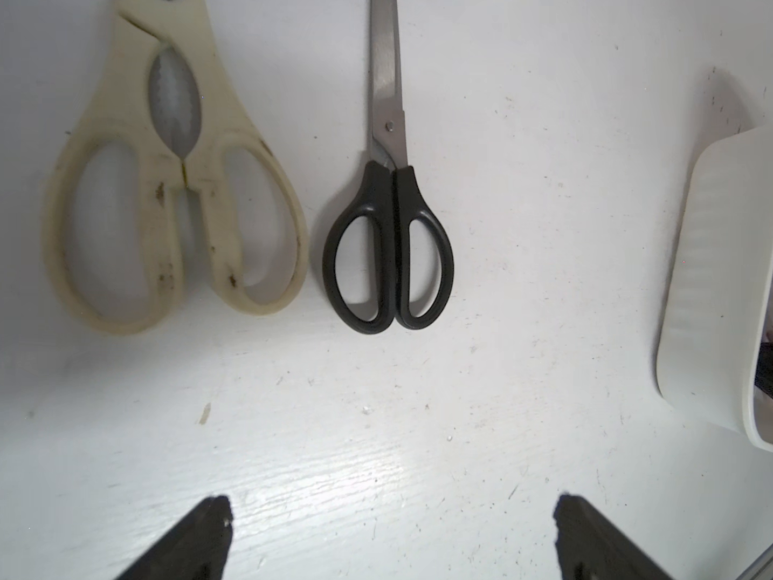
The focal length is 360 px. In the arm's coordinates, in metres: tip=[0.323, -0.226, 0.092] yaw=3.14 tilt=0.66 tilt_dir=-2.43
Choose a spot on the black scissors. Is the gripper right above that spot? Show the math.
Black scissors: pixel (387, 200)
Spot straight below the gripper: (306, 417)
Gap right in the picture ≈ 0.036 m
Gap up in the picture ≈ 0.092 m
Picture right, in the arm's axes = (cos(yaw), sin(yaw)) = (cos(3.14), sin(3.14)) = (-1.000, 0.002)
Picture up, in the arm's axes = (-sin(yaw), cos(yaw)) = (-0.002, -1.000)
Move = gap right × picture right + gap up × picture up = 0.036 × (-1.000, 0.002) + 0.092 × (-0.002, -1.000) = (-0.036, -0.092) m
New position = tip + move = (0.323, -0.226) + (-0.036, -0.092) = (0.287, -0.318) m
Length of the move = √((-0.036)² + (-0.092)²) = 0.099 m
Lined up (within 0.02 m)? 0.099 ≥ 0.02, so no
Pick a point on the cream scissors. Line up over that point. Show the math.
Cream scissors: pixel (161, 19)
Spot straight below the gripper: (306, 417)
Gap right in the picture ≈ -0.050 m
Gap up in the picture ≈ 0.139 m
Picture right, in the arm's axes = (cos(yaw), sin(yaw)) = (cos(3.14), sin(3.14)) = (-1.000, 0.002)
Picture up, in the arm's axes = (-sin(yaw), cos(yaw)) = (-0.002, -1.000)
Move = gap right × picture right + gap up × picture up = -0.050 × (-1.000, 0.002) + 0.139 × (-0.002, -1.000) = (0.050, -0.139) m
New position = tip + move = (0.323, -0.226) + (0.050, -0.139) = (0.373, -0.365) m
Length of the move = √(0.050² + (-0.139)²) = 0.148 m
Lined up already (within 0.02 m)? 0.148 ≥ 0.02, so no
